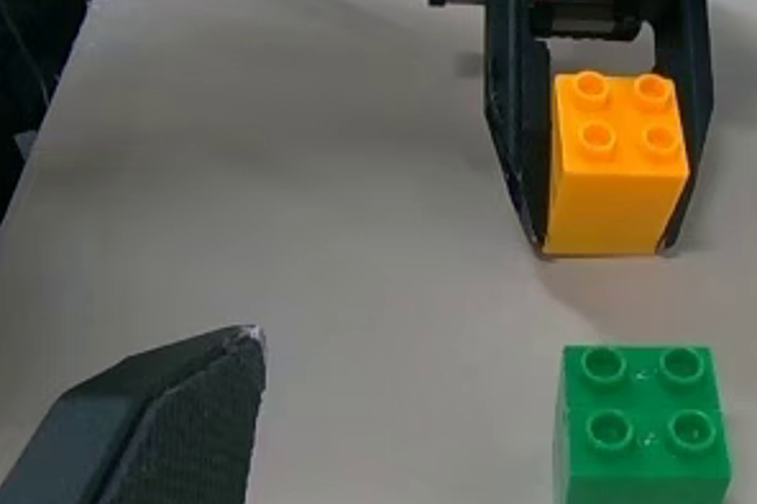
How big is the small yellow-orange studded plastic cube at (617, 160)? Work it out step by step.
Physical span ≈ 4.5 cm
Edges: (614, 254), (621, 78)
Span in the image = √((621 - 614)² + (254 - 78)²) = 176 px
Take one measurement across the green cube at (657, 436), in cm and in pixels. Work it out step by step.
Physical span ≈ 3.1 cm
Edges: (558, 436), (725, 436)
Span in the image = 725 - 558 = 167 px
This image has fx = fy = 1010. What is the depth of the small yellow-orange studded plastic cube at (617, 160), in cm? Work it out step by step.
Distance from the camera = focal length × physical span / span in the image = 1010 × 4.5 / 176 = 25.8 cm
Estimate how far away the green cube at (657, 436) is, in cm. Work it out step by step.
Distance from the camera = focal length × physical span / span in the image = 1010 × 3.1 / 167 = 18.7 cm
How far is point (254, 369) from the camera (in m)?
0.099
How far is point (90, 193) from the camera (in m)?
0.282
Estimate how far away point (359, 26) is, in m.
0.335
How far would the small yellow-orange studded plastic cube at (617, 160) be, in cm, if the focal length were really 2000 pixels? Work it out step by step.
Distance from the camera = focal length × physical span / span in the image = 2000 × 4.5 / 176 = 51.1 cm
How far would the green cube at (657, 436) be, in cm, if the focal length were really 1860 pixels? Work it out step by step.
Distance from the camera = focal length × physical span / span in the image = 1860 × 3.1 / 167 = 34.5 cm
